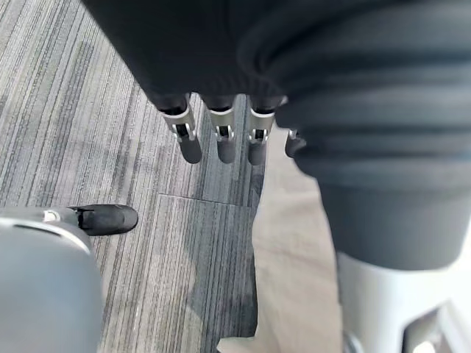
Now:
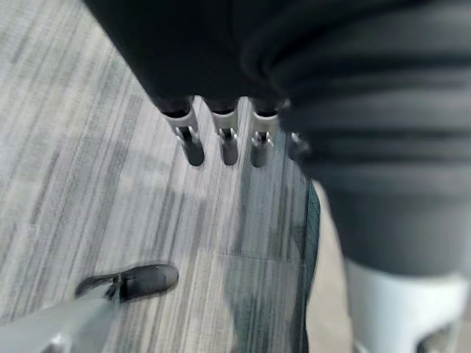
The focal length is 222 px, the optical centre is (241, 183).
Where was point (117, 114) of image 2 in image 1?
[67, 60]
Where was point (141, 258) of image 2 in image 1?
[98, 198]
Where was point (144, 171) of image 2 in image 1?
[97, 117]
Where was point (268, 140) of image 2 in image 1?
on the gripper
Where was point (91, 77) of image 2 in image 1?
[39, 24]
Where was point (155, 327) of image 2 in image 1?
[117, 263]
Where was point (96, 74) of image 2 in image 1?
[43, 21]
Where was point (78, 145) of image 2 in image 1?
[27, 89]
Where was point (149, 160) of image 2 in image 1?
[103, 107]
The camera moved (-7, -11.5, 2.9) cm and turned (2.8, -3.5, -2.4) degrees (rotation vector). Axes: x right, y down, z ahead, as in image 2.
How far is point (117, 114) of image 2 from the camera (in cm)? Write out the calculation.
In image 1: (67, 60)
Lens distortion: small
Without the rotation = (67, 60) rotated by (-2.8, 3.5, 2.4) degrees = (97, 72)
Disparity in y = 72 - 114 = -42 px
Pixels from centre = 72 - 183 = -111 px
Depth = (focal length * move down - pixels from centre * move ahead) / disparity = (222 * (-11.5) - (-111) * 2.9) / (-42) = (-2553 - (-321.9)) / (-42) = -2231.1 / (-42) = 53.1 cm
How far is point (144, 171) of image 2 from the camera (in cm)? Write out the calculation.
In image 1: (97, 117)
Lens distortion: small
Without the rotation = (97, 117) rotated by (-2.8, 3.5, 2.4) degrees = (120, 125)
Disparity in y = 125 - 171 = -46 px
Pixels from centre = 125 - 183 = -58 px
Depth = (focal length * move down - pixels from centre * move ahead) / disparity = (222 * (-11.5) - (-58) * 2.9) / (-46) = (-2553 - (-168.2)) / (-46) = -2384.8 / (-46) = 51.8 cm
